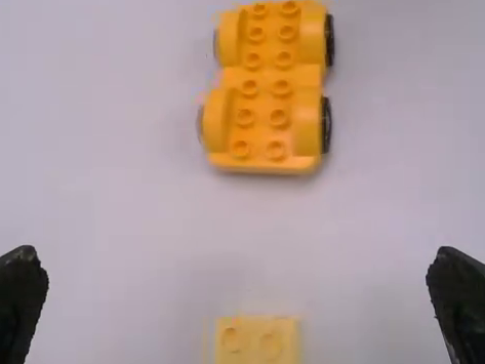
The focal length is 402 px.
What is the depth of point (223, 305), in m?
0.180
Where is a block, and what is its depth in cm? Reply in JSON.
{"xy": [257, 342], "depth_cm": 15.2}
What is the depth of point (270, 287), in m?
0.178
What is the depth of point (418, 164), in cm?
18.3
